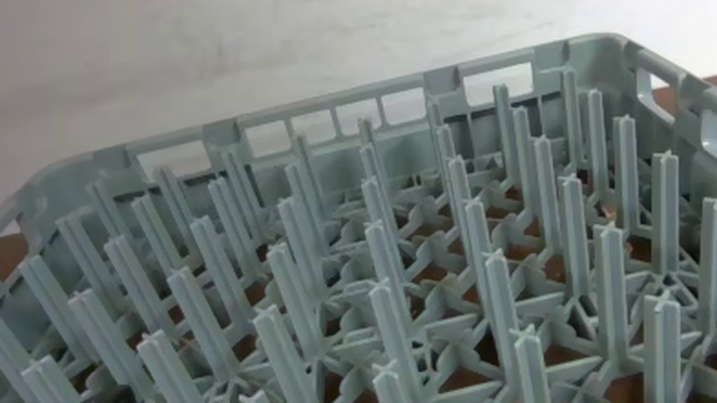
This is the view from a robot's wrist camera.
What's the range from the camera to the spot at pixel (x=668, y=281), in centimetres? About 33.5 centimetres
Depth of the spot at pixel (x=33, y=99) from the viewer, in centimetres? About 60.8 centimetres
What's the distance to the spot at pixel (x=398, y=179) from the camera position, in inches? About 20.4 inches
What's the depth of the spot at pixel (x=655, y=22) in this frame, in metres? About 0.561 metres
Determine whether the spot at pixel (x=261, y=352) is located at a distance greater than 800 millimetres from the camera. Nope
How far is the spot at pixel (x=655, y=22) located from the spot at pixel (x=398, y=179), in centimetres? About 31.1 centimetres
